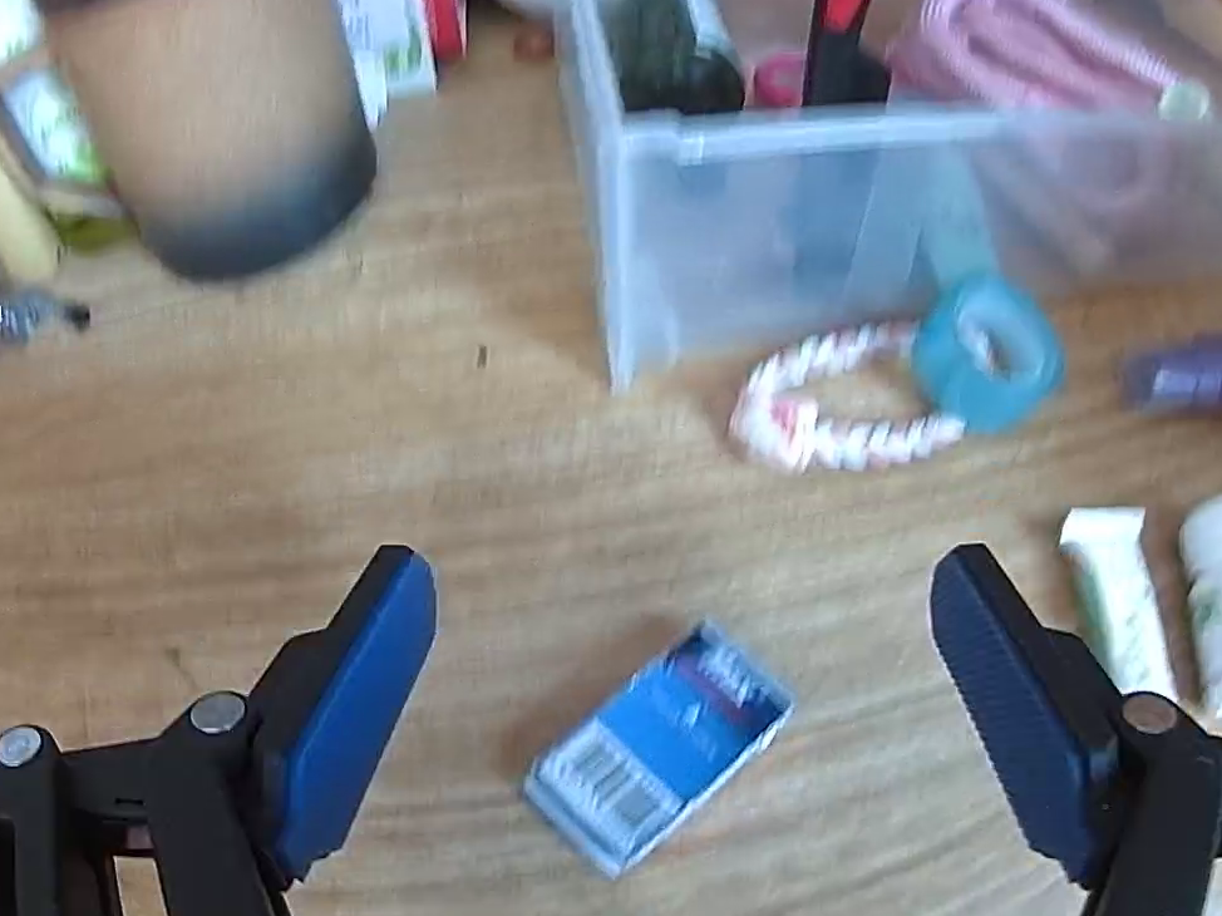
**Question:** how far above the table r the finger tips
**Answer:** 1.5 in.

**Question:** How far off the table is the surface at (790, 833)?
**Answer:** 0.0 in.

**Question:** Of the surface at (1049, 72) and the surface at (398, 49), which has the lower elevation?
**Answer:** The surface at (398, 49).

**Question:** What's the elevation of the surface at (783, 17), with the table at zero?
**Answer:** 0.7 in.

